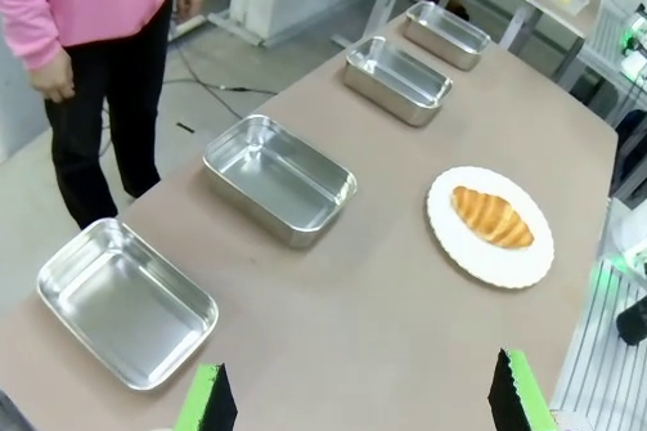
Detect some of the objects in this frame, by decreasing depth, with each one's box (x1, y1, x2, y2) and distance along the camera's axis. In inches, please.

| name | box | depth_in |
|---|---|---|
| metal tray | [404, 1, 491, 71] | 35.4 |
| metal tray | [343, 37, 453, 126] | 33.6 |
| croissant | [451, 187, 534, 248] | 26.8 |
| white plate | [427, 167, 554, 288] | 26.2 |
| metal tray | [203, 115, 356, 248] | 25.2 |
| metal tray | [37, 219, 219, 390] | 19.3 |

